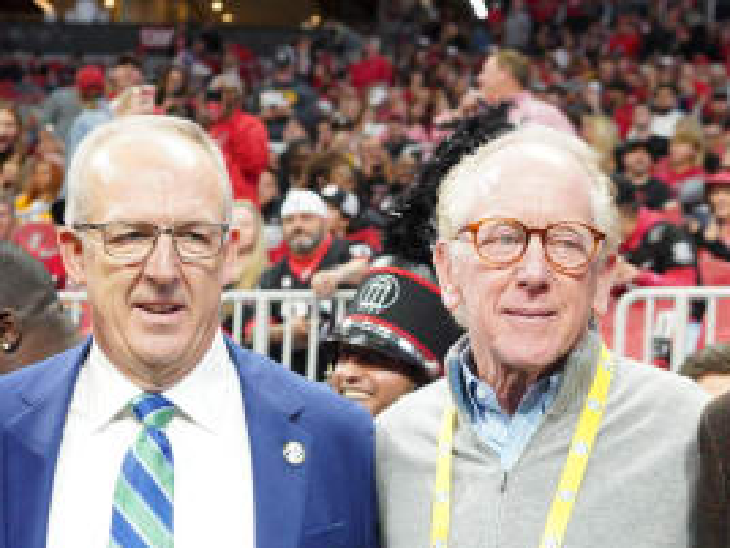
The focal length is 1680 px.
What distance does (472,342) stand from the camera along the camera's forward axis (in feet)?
8.62

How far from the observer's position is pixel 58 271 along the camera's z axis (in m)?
9.05

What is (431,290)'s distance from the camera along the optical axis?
12.8ft

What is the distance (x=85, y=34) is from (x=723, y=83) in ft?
46.8

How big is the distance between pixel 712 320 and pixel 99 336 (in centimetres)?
480

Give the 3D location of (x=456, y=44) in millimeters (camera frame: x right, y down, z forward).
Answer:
(1480, -3712, 27620)

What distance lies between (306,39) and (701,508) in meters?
28.4

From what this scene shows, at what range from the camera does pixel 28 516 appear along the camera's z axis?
247cm

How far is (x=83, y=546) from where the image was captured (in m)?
2.47

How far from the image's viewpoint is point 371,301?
12.9ft

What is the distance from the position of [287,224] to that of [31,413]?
19.0 feet

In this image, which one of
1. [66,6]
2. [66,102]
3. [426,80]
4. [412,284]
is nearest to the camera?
[412,284]

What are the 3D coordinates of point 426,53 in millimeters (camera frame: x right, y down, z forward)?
(958, -3454, 26637)

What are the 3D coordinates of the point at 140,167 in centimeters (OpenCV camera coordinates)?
(-35, -16, 259)

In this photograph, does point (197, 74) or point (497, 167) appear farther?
point (197, 74)

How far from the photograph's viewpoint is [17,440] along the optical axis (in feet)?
8.32

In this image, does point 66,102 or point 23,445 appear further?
point 66,102

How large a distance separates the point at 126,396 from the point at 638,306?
16.4ft

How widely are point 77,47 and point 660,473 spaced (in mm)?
29802

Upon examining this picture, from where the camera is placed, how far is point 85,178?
2.63 metres

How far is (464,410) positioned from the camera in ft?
8.55

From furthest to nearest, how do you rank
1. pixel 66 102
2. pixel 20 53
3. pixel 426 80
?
pixel 20 53
pixel 426 80
pixel 66 102

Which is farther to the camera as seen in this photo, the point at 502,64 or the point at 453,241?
the point at 502,64
